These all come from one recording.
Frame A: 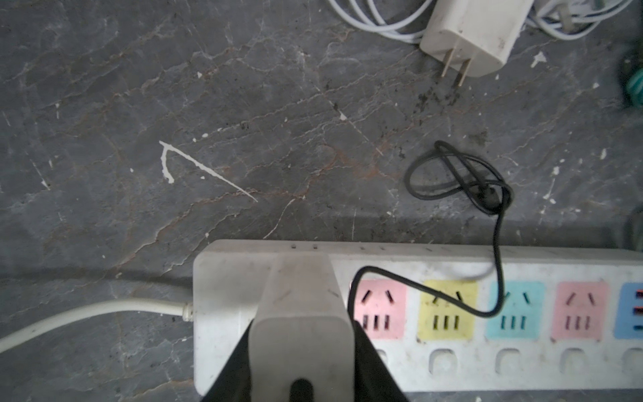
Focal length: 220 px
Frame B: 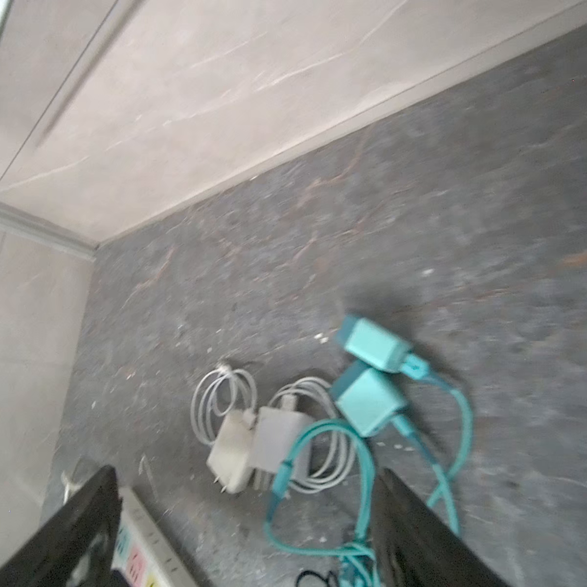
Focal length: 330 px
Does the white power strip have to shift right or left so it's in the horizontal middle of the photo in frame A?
left
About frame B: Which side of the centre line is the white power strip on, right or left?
left
